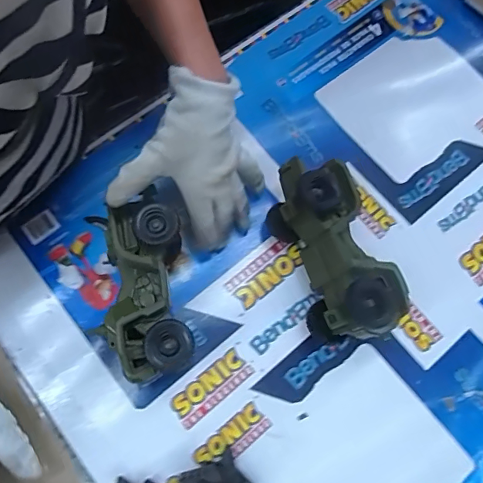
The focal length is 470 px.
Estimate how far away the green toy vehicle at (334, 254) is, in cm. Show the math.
Endpoints: (295, 157), (369, 338)
Real size ≈ 19.9 cm
Apparent size = √((369 - 295)² + (338 - 157)²) = 196 px
Depth = focal length · real size / apparent size = 470 · 19.9 / 196 = 47.7 cm
